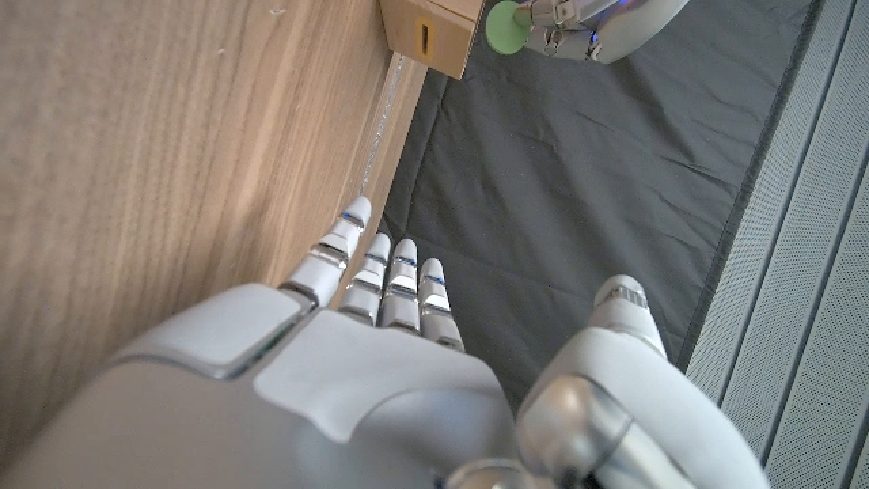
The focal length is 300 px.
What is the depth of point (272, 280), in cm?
24.2
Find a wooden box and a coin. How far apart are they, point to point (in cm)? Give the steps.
Wooden box: pixel (428, 31), depth ≈ 29.0 cm
Coin: pixel (505, 22), depth ≈ 30.0 cm
Difference across the image ≈ 7.8 cm
Depth difference = 30.0 − 29.0 = 1.0 cm
Straight-line distance = √(difference across the image² + depth difference²) = √(7.8² + 1.0²) = 7.9 cm
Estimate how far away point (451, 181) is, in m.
0.695
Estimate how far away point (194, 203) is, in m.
0.137
